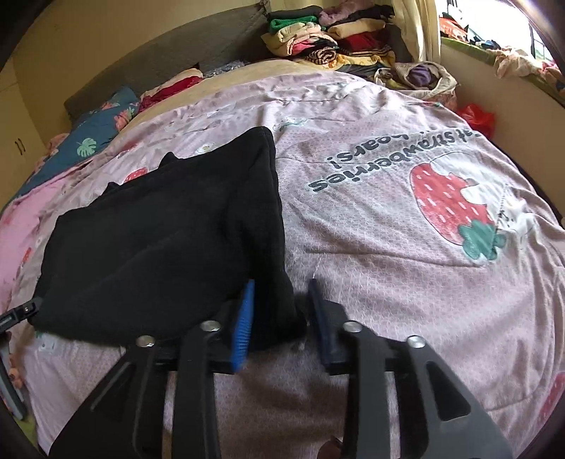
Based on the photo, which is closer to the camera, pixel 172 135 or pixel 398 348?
pixel 398 348

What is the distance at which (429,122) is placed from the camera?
0.808ft

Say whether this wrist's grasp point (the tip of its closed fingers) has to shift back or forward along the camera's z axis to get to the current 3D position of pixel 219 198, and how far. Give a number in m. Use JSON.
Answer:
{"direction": "forward", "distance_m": 0.054}

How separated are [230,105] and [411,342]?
53.2 centimetres

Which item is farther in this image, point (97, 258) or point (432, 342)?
point (97, 258)

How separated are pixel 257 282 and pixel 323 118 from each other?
26.5 centimetres

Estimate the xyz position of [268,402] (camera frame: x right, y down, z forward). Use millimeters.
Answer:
(-6, 92, 89)

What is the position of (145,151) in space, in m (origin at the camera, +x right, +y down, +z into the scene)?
(-0.301, -0.177, 0.392)

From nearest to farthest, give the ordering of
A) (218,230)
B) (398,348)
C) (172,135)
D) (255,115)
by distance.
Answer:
(398,348), (218,230), (255,115), (172,135)

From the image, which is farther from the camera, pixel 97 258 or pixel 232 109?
pixel 232 109

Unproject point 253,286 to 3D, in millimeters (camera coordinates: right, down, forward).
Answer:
(-15, 31, 118)

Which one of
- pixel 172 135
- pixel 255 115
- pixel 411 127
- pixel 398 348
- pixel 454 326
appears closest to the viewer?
pixel 398 348

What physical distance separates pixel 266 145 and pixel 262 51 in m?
1.814

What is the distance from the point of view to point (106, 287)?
13.4 cm

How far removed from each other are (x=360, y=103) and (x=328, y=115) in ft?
0.259

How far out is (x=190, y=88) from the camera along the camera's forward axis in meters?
1.071

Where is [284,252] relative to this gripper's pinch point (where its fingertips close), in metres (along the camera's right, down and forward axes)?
(0.001, -0.024, 0.005)

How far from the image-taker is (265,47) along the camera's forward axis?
131.7 cm

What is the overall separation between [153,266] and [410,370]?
171 millimetres

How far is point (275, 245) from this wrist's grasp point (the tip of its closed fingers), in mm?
29

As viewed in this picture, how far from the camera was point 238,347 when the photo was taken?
0.237 feet

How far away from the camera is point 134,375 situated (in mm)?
46

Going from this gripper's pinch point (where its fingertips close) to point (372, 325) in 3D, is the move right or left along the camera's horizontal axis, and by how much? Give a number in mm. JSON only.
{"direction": "right", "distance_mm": 48}

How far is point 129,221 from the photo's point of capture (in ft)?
0.642

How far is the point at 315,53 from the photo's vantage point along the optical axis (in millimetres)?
1023

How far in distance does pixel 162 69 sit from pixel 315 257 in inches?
79.84

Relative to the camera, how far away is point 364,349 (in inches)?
2.47
